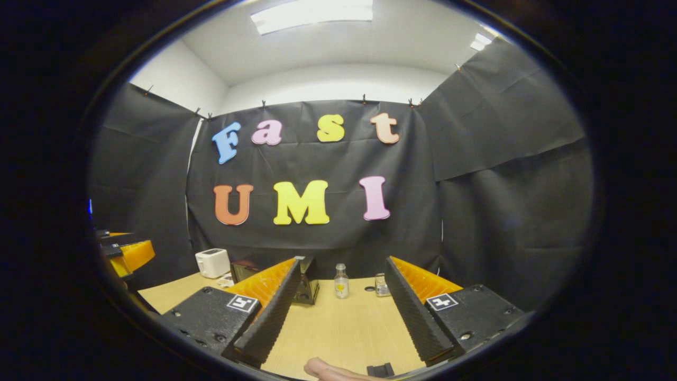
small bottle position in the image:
[341, 281]
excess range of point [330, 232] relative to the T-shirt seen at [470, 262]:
can't see any T-shirt
